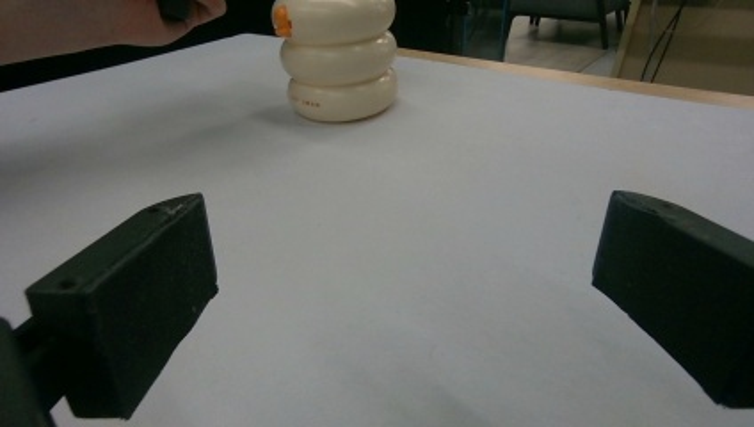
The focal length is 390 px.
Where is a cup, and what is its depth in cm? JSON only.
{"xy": [340, 59], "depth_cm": 30.5}
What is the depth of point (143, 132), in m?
0.355
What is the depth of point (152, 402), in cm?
14.4
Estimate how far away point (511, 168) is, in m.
0.262
